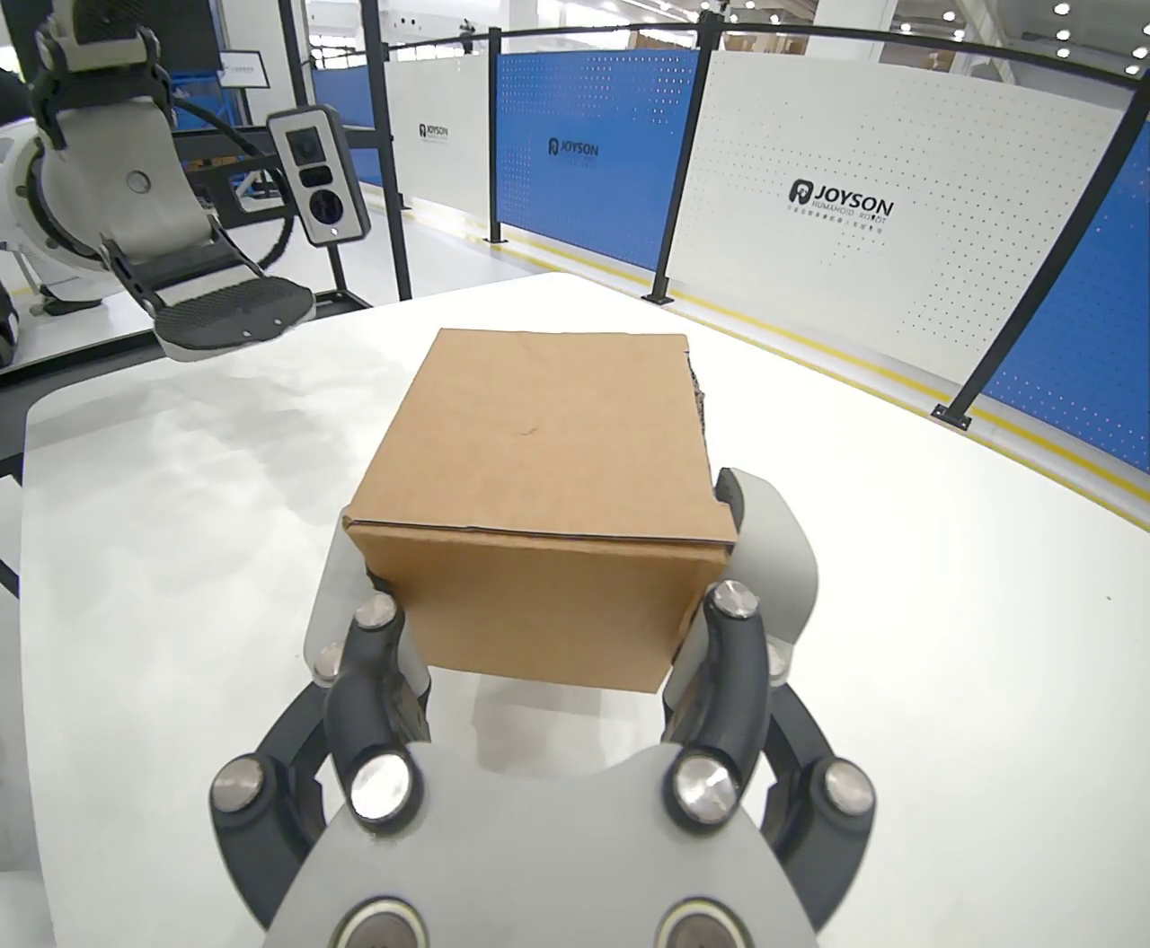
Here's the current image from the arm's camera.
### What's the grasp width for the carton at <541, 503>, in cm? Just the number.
8.0

